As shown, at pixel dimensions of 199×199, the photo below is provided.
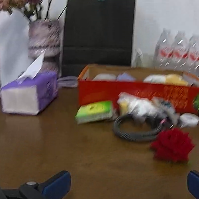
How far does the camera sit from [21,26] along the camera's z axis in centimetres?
75.0

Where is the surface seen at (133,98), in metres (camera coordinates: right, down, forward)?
(0.069, -0.003, 0.372)

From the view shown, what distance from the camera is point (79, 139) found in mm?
291

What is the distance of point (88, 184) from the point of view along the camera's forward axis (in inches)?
7.63

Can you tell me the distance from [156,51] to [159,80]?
0.791 ft

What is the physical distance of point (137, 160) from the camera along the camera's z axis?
23.5cm

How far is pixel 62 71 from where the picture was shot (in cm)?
65.9

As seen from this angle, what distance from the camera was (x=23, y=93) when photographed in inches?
14.59

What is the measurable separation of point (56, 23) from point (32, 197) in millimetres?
676

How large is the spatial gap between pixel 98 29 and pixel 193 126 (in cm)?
46.3

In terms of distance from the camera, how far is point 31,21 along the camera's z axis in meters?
0.624

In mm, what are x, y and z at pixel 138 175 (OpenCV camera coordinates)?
(46, 93, 206)

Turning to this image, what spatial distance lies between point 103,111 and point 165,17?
572 millimetres

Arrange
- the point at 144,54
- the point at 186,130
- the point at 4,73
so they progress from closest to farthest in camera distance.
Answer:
the point at 186,130
the point at 144,54
the point at 4,73

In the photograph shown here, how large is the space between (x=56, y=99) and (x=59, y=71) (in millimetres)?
265

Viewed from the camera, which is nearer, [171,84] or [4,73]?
[171,84]

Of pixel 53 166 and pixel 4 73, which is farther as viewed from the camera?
pixel 4 73

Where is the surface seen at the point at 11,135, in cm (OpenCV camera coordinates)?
(-16.3, 5.9, 30.1)

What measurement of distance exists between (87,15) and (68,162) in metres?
0.540

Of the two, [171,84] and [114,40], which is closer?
[171,84]

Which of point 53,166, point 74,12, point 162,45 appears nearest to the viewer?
point 53,166

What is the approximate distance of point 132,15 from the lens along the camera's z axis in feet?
1.949

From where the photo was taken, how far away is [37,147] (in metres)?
0.269
